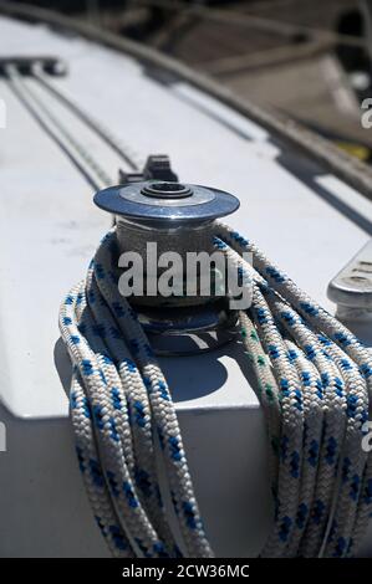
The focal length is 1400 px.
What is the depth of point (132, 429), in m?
0.976
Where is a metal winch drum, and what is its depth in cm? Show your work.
Pixel: (183, 237)
Edge pixels: (153, 180), (198, 351)
Size in the image = sqrt((198 - 153)^2 + (351 - 180)^2) = 177 px
Real size ≈ 13.5 cm
Depth = focal length * real size / size in the image = 1400 * 13.5 / 177 = 106.8 cm
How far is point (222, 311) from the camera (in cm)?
109.5
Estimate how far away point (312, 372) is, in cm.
100.9
